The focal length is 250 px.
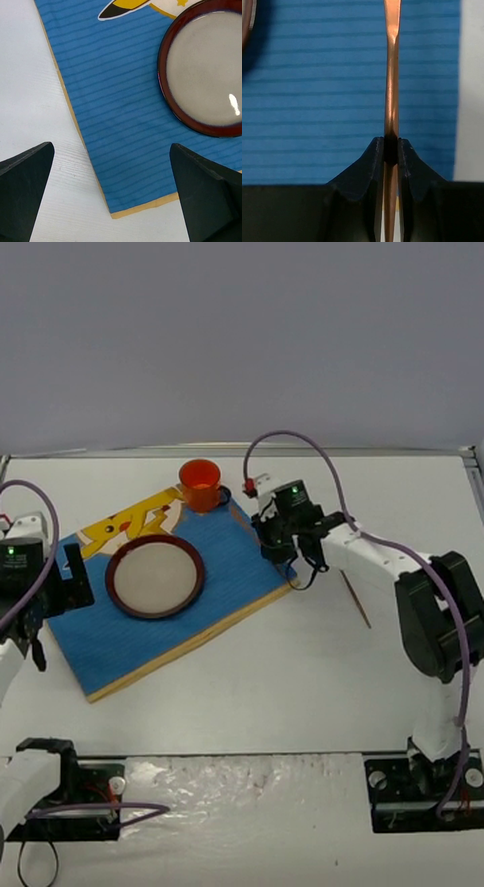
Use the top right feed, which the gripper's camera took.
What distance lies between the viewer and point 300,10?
0.198 metres

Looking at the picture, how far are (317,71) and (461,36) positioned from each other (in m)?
0.117

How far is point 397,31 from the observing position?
130mm

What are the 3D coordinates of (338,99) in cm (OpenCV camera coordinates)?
(-1.9, -1.8, 20.4)

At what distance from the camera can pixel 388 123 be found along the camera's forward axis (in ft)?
0.462

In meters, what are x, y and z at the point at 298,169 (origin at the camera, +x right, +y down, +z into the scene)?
(-0.053, 0.040, 0.216)

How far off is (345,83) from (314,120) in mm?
39

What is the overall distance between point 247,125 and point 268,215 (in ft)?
0.659

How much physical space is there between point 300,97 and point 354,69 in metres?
0.050

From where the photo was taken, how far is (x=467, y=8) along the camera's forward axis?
0.598 ft

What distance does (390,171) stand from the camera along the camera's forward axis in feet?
0.469

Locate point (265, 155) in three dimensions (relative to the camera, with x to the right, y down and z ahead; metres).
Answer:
(-0.080, 0.028, 0.218)

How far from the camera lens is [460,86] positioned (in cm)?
19.2

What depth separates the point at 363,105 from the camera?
20.1cm

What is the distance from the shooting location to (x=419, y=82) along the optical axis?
192mm

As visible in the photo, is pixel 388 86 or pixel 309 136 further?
pixel 309 136

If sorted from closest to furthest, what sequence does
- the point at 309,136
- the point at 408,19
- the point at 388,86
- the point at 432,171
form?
the point at 432,171
the point at 388,86
the point at 408,19
the point at 309,136

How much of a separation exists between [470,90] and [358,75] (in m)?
0.090

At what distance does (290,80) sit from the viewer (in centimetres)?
20.7

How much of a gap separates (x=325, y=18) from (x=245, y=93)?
8.9cm

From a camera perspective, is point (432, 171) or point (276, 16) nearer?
point (432, 171)

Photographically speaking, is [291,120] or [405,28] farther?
[291,120]

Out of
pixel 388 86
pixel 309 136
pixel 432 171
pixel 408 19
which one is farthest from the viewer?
pixel 309 136
